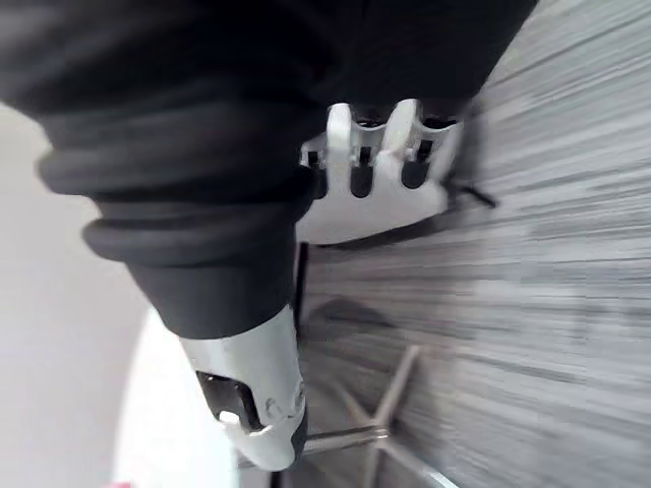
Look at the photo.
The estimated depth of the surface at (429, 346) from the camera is 29 in.
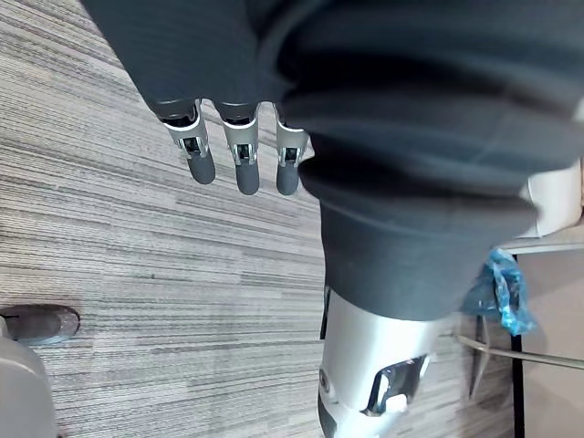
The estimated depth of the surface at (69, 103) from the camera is 21 in.
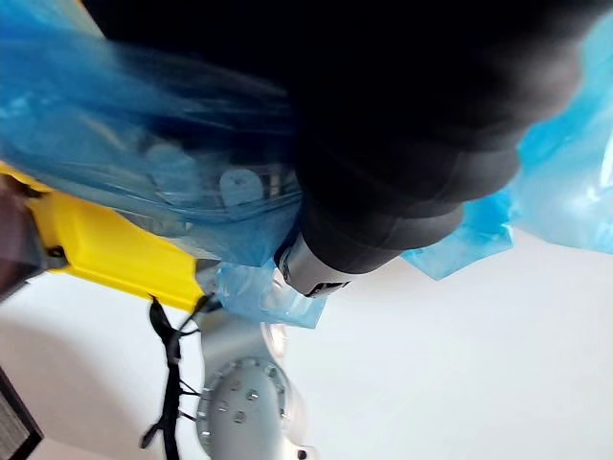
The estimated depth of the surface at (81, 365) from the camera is 24 in.
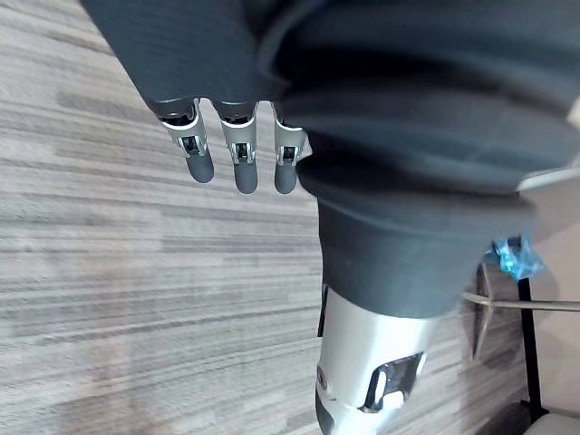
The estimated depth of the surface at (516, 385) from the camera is 49 in.
